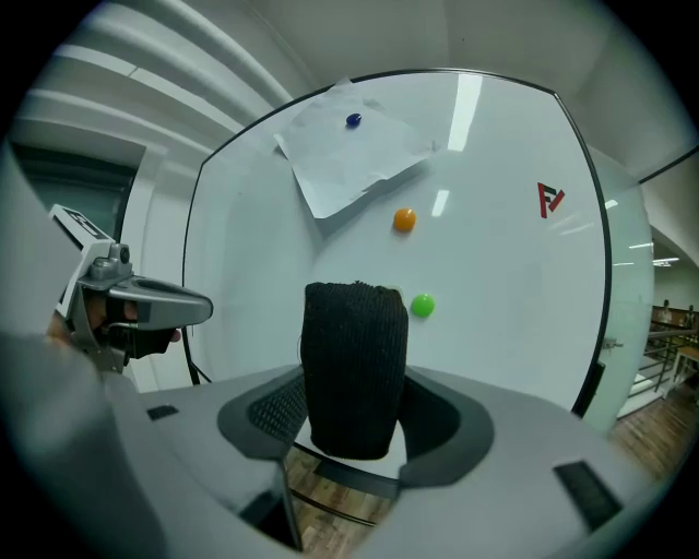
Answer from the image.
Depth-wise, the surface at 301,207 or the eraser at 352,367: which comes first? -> eraser at 352,367
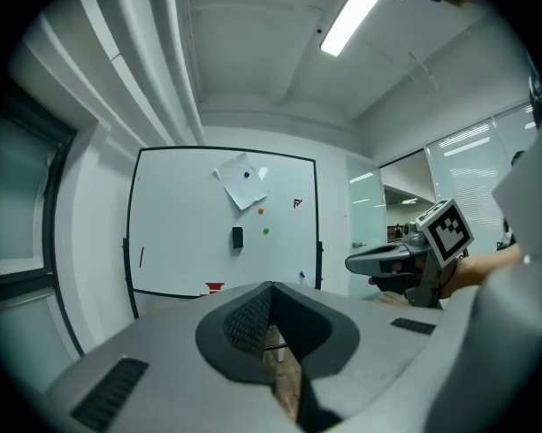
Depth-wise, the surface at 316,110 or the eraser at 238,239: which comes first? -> eraser at 238,239
